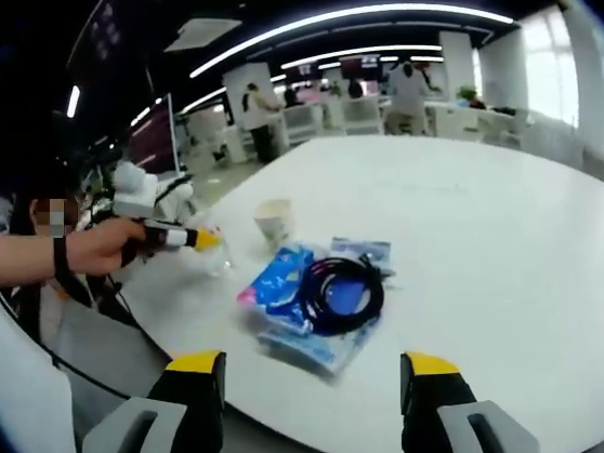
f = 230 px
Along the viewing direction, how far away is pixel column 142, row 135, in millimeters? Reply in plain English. Pixel column 142, row 135 has a depth from the camera of 583 mm.
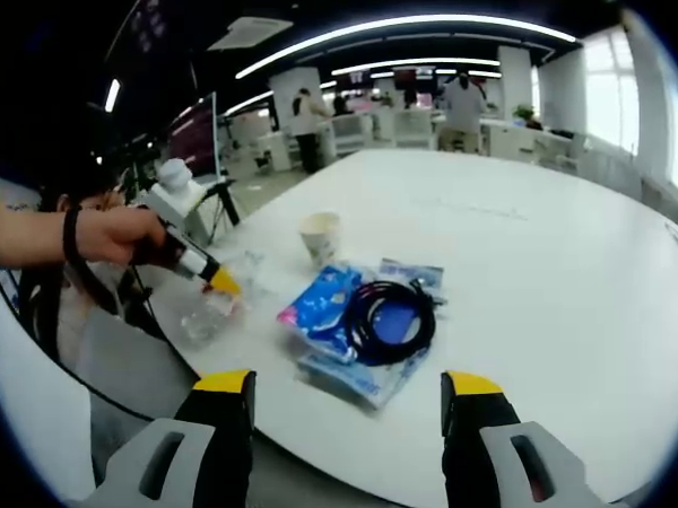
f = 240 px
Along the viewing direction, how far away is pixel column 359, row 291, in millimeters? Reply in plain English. Pixel column 359, row 291 has a depth from the camera of 307 mm.
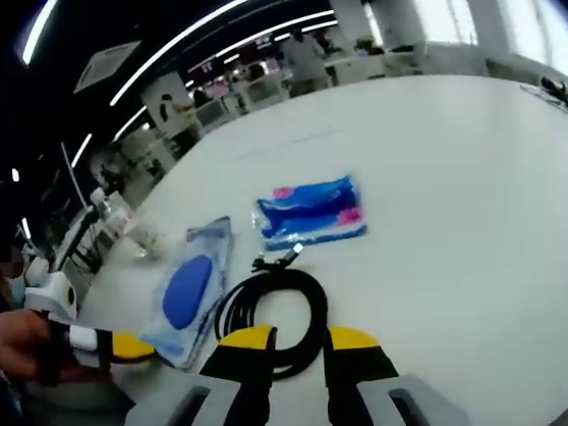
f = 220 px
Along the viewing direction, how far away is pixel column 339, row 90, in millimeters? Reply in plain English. Pixel column 339, row 90 has a depth from the camera of 805 mm.
